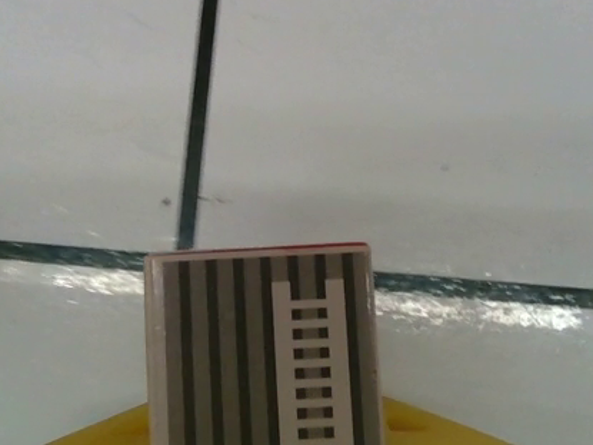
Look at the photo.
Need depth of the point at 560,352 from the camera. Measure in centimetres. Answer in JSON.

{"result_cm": 11.3}

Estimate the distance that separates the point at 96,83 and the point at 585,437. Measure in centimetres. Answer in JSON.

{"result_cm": 12.1}

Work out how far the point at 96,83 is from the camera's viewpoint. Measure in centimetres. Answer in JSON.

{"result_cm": 11.8}

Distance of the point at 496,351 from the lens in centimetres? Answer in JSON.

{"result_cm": 11.3}

